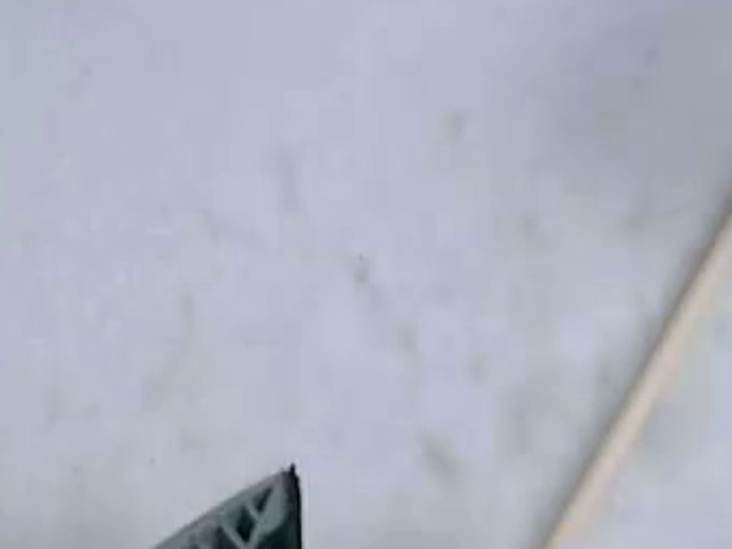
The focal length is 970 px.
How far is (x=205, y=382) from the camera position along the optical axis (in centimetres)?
23.4

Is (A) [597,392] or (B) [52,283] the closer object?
(A) [597,392]

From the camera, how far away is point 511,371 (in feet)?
0.721

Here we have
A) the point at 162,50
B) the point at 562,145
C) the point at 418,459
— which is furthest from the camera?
the point at 162,50

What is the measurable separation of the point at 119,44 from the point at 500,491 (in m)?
0.187

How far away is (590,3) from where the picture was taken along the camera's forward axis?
27.4 cm

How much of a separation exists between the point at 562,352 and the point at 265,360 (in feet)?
0.231

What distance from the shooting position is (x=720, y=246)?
22.6 cm

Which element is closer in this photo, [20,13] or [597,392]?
[597,392]

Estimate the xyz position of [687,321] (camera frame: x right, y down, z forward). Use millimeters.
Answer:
(72, 11, 218)

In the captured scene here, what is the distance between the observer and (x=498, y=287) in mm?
232

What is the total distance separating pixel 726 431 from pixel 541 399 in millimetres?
39

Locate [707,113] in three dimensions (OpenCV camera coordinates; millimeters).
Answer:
(85, -40, 246)

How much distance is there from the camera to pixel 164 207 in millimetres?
267

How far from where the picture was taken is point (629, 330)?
21.9 centimetres

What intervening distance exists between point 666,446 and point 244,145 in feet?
0.457

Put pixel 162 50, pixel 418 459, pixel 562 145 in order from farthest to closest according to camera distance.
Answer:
pixel 162 50 → pixel 562 145 → pixel 418 459

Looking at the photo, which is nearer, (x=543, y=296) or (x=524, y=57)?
(x=543, y=296)

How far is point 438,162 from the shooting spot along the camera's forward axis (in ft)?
0.839

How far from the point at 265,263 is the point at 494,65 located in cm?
8.4

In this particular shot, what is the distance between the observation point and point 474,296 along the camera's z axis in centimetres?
23.2

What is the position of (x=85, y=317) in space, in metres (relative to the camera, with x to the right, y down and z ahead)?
(-0.073, 0.011, 0.252)

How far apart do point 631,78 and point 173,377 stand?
0.141 meters
